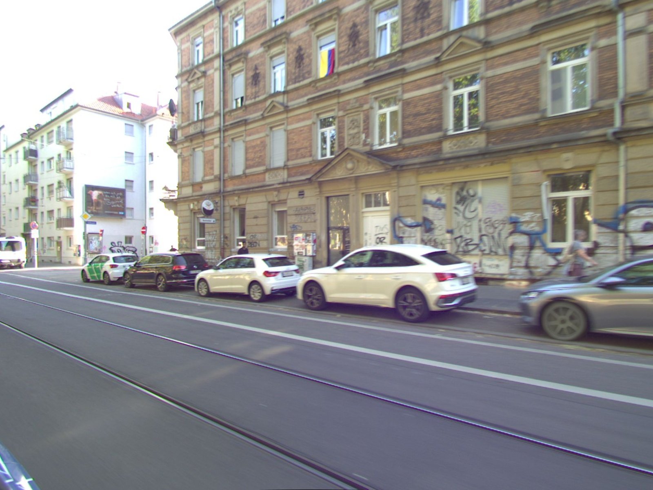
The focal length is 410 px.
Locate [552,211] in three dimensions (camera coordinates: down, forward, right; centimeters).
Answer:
(-103, 1325, 724)

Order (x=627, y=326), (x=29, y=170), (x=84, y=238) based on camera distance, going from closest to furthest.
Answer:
(x=627, y=326) → (x=84, y=238) → (x=29, y=170)

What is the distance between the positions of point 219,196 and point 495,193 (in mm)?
14939

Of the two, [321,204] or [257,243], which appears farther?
[257,243]

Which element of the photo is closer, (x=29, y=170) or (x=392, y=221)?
(x=392, y=221)

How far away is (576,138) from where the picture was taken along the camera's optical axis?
1216cm

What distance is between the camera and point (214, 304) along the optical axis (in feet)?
41.1

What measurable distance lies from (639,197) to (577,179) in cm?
394

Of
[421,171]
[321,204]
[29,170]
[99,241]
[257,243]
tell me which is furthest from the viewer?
[29,170]

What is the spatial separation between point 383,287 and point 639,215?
305 inches

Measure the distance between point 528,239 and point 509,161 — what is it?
2587 millimetres

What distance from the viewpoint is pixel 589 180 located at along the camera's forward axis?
49.6 feet

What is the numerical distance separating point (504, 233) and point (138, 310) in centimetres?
1168

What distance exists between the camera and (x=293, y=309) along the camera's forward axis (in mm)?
10996

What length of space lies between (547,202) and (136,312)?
1237 centimetres

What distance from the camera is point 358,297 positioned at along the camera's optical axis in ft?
31.6

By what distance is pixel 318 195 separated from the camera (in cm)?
1866

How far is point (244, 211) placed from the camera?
23347 millimetres

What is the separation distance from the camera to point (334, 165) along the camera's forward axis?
58.4ft

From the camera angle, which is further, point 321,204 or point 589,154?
point 321,204

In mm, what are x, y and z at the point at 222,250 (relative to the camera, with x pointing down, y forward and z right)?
(293, 23047, -5937)

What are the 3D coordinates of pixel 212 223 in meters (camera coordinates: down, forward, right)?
(-1.17, 22.97, -6.51)

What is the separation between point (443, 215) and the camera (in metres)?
15.3
